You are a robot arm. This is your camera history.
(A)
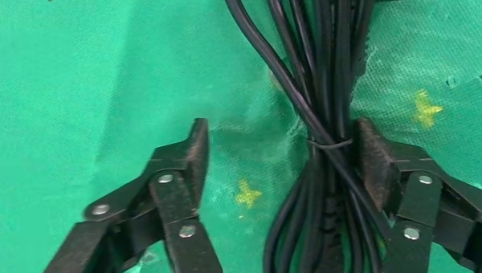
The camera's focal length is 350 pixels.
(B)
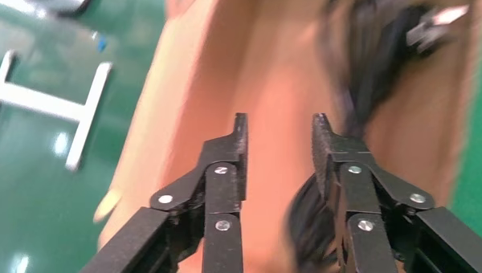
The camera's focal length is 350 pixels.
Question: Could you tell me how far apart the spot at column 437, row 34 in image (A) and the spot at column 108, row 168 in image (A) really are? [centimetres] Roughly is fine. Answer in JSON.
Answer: {"result_cm": 19}

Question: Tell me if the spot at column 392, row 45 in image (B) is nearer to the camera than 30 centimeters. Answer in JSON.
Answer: {"result": true}

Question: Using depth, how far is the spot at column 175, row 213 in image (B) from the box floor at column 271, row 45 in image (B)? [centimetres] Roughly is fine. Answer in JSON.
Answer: {"result_cm": 26}

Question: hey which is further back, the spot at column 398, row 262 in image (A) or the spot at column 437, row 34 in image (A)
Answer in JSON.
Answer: {"result": "spot at column 437, row 34 in image (A)"}

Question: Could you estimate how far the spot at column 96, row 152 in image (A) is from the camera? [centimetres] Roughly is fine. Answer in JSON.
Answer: {"result_cm": 21}

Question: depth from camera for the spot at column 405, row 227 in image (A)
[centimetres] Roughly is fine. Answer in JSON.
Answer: {"result_cm": 9}

